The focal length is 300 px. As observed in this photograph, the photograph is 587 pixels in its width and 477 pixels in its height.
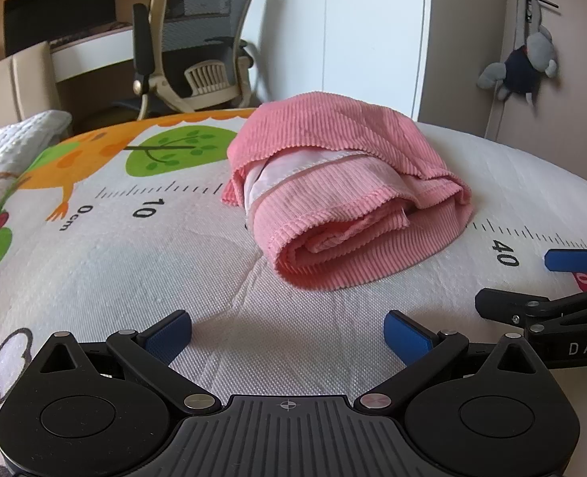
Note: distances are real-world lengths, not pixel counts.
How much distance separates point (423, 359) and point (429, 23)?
0.782 m

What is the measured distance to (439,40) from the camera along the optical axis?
1.918 feet

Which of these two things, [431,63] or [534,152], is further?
[534,152]

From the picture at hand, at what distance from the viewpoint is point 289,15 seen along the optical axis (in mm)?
915

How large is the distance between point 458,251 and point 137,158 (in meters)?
0.351

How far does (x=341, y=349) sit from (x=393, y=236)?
0.084 m

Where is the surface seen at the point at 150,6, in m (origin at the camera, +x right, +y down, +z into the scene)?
(-0.434, -0.714, 0.641)

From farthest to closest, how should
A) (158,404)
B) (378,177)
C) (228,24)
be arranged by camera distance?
(228,24)
(378,177)
(158,404)

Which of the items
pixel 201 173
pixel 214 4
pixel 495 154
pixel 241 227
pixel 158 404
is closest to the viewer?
pixel 158 404

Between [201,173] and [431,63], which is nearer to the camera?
[201,173]

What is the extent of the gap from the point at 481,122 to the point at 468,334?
1104mm

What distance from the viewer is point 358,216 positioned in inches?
6.39

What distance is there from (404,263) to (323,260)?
0.057 meters

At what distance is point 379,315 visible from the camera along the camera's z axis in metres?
0.159

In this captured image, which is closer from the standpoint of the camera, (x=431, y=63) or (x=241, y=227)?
(x=241, y=227)

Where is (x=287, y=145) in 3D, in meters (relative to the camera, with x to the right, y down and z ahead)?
(-0.004, -0.063, 0.200)

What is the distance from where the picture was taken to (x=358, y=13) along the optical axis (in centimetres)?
68.6

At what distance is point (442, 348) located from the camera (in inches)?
3.25

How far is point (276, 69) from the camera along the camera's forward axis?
1.111 meters

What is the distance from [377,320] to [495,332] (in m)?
0.077

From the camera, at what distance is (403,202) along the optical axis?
179 mm

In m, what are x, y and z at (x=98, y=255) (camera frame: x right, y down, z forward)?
(-0.144, 0.011, 0.190)

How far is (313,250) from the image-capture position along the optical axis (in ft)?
0.530
